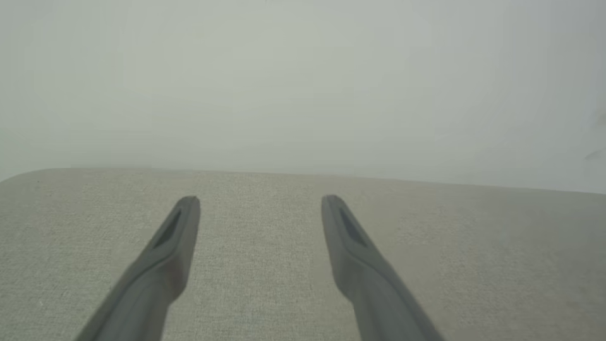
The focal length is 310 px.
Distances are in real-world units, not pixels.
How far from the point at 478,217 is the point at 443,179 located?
0.999ft

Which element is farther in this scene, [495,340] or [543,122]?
[543,122]

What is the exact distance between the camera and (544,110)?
2.169 ft

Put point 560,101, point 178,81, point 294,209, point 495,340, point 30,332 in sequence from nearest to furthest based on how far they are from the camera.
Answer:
point 30,332
point 495,340
point 294,209
point 178,81
point 560,101

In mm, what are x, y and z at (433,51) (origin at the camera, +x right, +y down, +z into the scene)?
(229, -212, 583)

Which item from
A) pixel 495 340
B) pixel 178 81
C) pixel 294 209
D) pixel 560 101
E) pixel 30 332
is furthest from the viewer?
pixel 560 101

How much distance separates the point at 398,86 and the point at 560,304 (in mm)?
419

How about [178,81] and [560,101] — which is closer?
[178,81]

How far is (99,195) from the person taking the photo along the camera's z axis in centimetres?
37.2

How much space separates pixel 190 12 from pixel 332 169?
392 mm

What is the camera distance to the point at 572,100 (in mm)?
659

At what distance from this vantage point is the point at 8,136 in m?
0.56

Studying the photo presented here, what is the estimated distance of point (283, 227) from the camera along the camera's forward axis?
0.35 metres

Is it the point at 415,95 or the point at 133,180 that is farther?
the point at 415,95

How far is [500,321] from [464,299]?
31 millimetres

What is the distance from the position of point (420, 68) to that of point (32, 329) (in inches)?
25.39

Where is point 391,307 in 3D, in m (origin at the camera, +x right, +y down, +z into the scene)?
(0.019, 0.029, 0.067)

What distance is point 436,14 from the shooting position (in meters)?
0.56

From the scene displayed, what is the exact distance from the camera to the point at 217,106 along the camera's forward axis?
1.899ft

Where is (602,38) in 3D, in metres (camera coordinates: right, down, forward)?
(0.553, -0.244, 0.609)

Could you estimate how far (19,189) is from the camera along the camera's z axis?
0.38 meters

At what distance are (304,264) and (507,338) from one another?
176mm

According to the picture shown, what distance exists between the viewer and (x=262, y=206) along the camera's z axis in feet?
1.26
